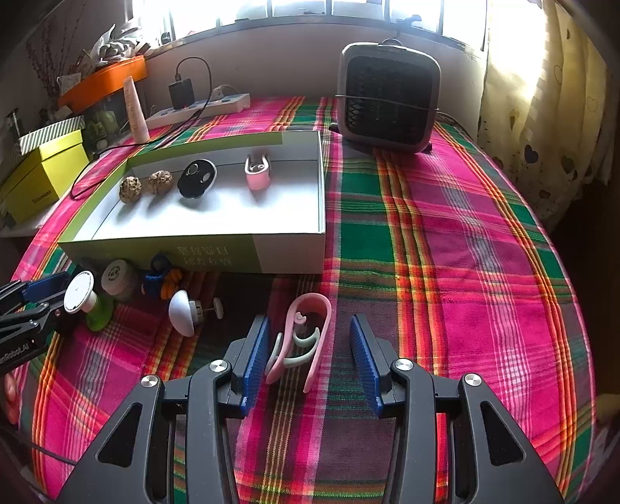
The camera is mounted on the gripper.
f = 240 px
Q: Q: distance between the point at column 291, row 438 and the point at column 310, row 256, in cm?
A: 10 centimeters
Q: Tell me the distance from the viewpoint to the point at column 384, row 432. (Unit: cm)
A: 9 centimeters
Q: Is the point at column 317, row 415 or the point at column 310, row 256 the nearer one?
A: the point at column 317, row 415
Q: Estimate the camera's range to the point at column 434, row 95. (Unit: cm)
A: 19 centimeters
